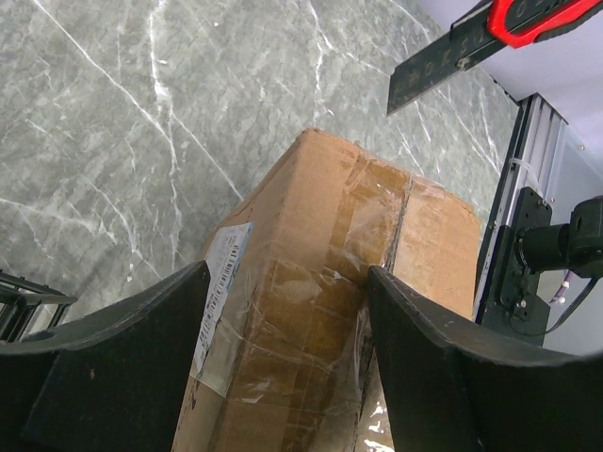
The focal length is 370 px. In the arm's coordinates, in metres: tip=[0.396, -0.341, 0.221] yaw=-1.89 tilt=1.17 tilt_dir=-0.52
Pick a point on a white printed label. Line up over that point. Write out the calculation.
White printed label: pixel (231, 250)
Spot straight below the gripper: (285, 272)
Gap right in the image ~ -0.012 m
Gap up in the image ~ 0.014 m
Image right, in the arm's axes = (cos(yaw), sin(yaw)) = (cos(-1.89), sin(-1.89)) = (-0.314, -0.949)
Image up, in the arm's axes = (-sin(yaw), cos(yaw)) = (0.949, -0.314)
Move = gap right * image right + gap up * image up = -0.012 * (-0.314, -0.949) + 0.014 * (0.949, -0.314) = (0.017, 0.007) m
New position = tip + move = (0.396, -0.341) + (0.017, 0.007) = (0.413, -0.334) m
Distance to move = sqrt(0.017**2 + 0.007**2) = 0.018 m
Lined up already (within 0.02 m)? 0.018 < 0.02, so yes
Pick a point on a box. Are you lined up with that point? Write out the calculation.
Box: pixel (277, 385)
Spot straight below the gripper: (285, 272)
Gap right in the image ~ -0.008 m
Gap up in the image ~ -0.040 m
Image right, in the arm's axes = (cos(yaw), sin(yaw)) = (cos(-1.89), sin(-1.89)) = (-0.314, -0.949)
Image up, in the arm's axes = (-sin(yaw), cos(yaw)) = (0.949, -0.314)
Move = gap right * image right + gap up * image up = -0.008 * (-0.314, -0.949) + (-0.040) * (0.949, -0.314) = (-0.035, 0.020) m
New position = tip + move = (0.396, -0.341) + (-0.035, 0.020) = (0.361, -0.321) m
Distance to move = sqrt((-0.035)**2 + 0.020**2) = 0.040 m
Lined up (within 0.02 m)? 0.040 >= 0.02, so no
